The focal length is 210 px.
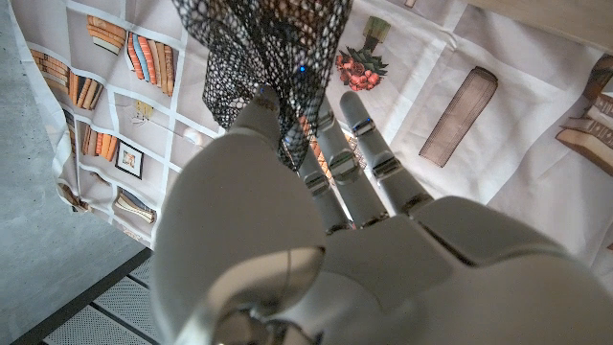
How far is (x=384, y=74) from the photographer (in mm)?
401

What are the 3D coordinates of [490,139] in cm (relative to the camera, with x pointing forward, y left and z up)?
(38.3, -34.0, 6.4)

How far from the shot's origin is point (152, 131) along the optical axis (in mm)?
611

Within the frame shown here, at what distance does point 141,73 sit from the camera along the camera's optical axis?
0.56m

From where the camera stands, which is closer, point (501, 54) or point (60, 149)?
point (501, 54)

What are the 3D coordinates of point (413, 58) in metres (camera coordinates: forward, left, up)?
(0.382, -0.200, 0.196)

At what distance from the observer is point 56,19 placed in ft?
1.90

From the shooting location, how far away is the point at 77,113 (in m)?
0.68

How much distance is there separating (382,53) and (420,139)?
165 mm

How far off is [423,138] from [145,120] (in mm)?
713

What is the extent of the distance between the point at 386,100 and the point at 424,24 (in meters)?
0.12

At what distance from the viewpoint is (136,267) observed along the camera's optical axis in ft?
4.57

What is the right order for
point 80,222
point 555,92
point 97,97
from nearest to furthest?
point 555,92 < point 97,97 < point 80,222

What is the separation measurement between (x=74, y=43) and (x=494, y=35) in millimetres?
982

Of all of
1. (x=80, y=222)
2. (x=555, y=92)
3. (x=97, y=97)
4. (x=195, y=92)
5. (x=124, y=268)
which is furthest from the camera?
(x=124, y=268)

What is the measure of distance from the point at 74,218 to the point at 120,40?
0.88 m

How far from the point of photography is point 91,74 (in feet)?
2.02

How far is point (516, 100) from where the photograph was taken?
1.184ft

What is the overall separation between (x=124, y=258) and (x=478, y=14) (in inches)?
75.54

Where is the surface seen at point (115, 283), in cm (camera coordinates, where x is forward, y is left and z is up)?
(127.5, 111.4, -57.8)

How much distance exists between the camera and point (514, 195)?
1.296 feet

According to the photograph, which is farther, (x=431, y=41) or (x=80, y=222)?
(x=80, y=222)

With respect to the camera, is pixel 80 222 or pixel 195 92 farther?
pixel 80 222
